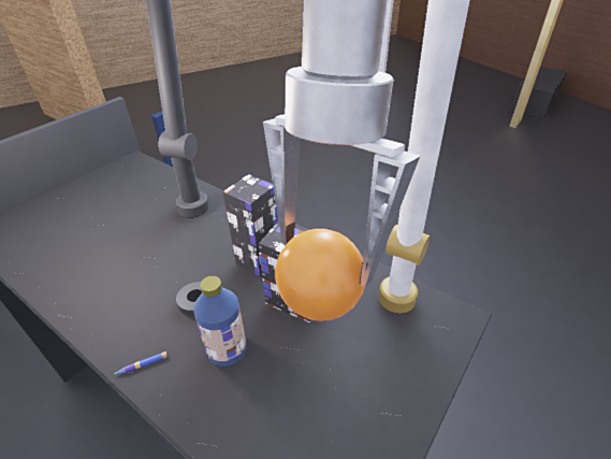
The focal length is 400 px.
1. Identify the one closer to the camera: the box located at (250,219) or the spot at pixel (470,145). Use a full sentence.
Measured from the camera, the closer of the box located at (250,219) and the spot at pixel (470,145) is the box located at (250,219).
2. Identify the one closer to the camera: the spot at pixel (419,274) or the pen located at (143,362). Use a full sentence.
Measured from the camera, the closer of the spot at pixel (419,274) and the pen located at (143,362) is the pen located at (143,362).
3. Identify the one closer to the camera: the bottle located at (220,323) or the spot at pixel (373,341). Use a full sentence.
Measured from the camera, the closer of the bottle located at (220,323) and the spot at pixel (373,341) is the bottle located at (220,323).
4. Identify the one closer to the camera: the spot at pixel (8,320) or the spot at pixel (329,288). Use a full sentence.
Measured from the camera, the closer of the spot at pixel (8,320) and the spot at pixel (329,288) is the spot at pixel (329,288).
